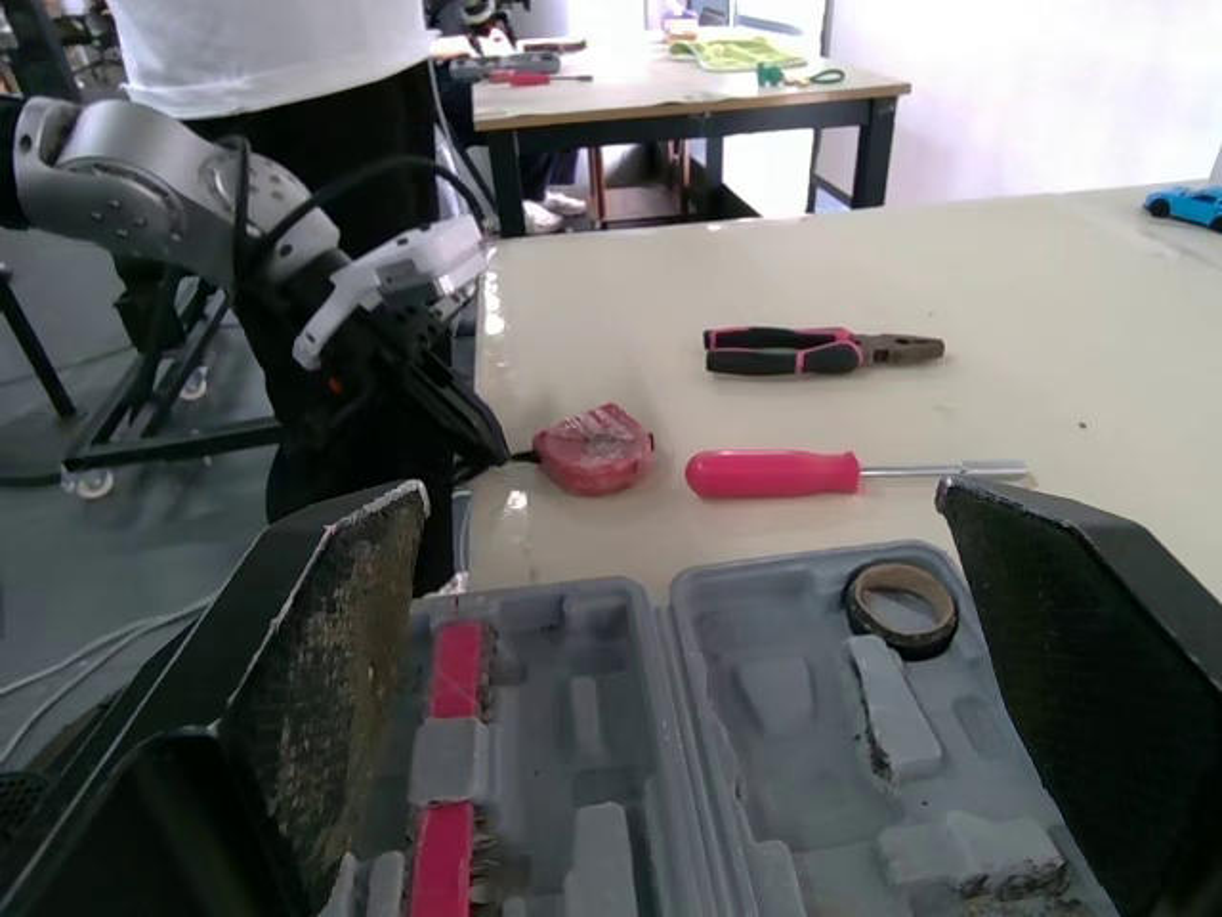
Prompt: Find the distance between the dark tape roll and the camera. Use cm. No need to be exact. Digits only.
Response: 30

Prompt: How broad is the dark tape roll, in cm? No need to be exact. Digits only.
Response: 4

